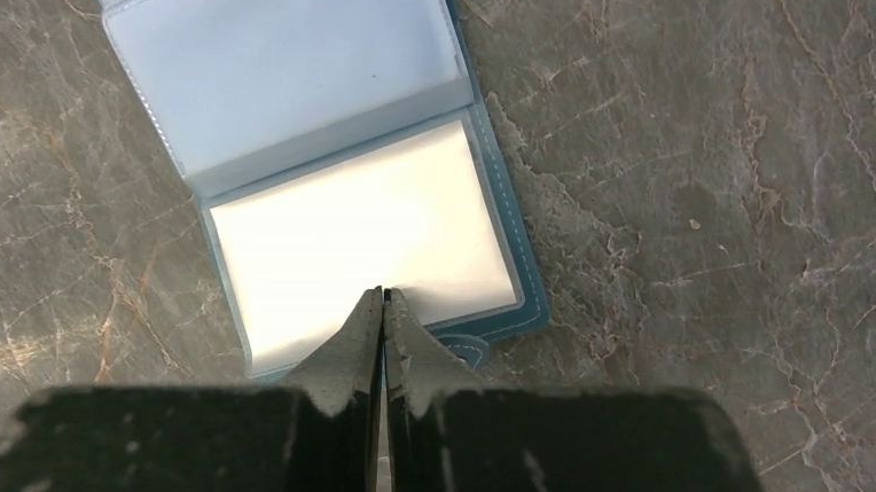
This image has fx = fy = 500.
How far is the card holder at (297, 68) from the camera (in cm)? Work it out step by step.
True size ≈ 10.1 cm
Edges: (189, 186), (480, 93)
Size in pixels = √((480 - 189)² + (186 - 93)²) = 305 px
Distance = focal length × true size / size in pixels = 500 × 10.1 / 305 = 16.6 cm
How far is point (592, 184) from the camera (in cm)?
15.9
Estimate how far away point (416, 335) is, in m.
0.10
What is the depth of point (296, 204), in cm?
16.7
